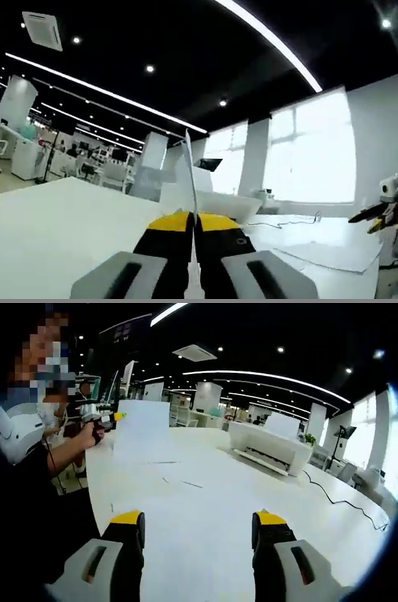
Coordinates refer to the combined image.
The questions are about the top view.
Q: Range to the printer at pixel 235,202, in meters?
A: About 0.691 m
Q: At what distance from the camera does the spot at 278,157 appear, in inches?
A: About 114.8 in
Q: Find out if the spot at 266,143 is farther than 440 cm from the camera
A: No
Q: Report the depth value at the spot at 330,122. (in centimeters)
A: About 211.4 cm
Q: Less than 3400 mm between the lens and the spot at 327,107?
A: Yes
